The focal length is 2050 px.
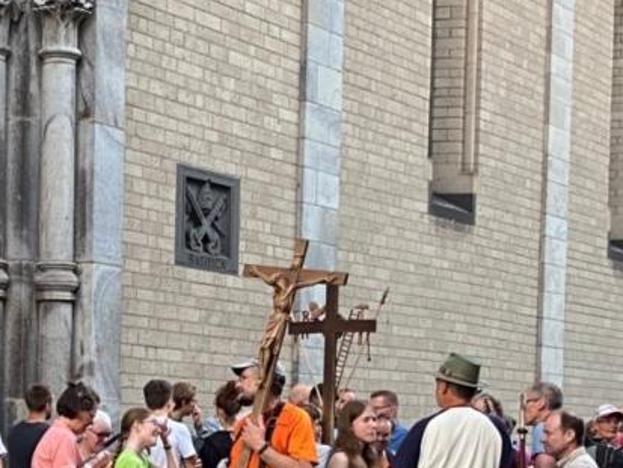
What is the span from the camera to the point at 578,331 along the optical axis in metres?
22.0

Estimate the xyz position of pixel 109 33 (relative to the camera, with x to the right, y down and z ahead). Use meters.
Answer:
(-1.36, -1.34, 13.73)

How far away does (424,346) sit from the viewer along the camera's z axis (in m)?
18.4

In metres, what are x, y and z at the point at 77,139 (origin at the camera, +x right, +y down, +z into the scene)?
(-1.55, -0.63, 13.53)

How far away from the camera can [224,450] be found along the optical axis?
11.1 meters

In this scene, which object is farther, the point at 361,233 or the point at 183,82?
the point at 361,233

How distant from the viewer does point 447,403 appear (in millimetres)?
9310

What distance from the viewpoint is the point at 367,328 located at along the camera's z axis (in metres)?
13.1

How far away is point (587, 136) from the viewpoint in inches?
879

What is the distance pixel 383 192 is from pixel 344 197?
0.73 metres

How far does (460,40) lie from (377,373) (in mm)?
3752

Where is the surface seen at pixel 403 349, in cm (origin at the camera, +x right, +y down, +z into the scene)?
(80, 101, 1797)

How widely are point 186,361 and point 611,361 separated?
29.6 feet

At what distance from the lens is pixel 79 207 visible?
13.6 m

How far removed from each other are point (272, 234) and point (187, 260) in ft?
4.20

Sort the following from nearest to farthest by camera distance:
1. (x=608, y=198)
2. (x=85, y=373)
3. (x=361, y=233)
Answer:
(x=85, y=373) → (x=361, y=233) → (x=608, y=198)

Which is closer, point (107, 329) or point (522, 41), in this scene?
point (107, 329)

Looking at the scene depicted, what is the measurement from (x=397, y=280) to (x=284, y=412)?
28.6 ft

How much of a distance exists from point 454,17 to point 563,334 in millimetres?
3788

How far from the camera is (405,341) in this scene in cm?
1801

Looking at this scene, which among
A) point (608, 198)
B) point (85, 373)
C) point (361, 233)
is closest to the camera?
point (85, 373)

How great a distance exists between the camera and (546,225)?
21.0 meters

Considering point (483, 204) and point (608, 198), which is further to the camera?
point (608, 198)
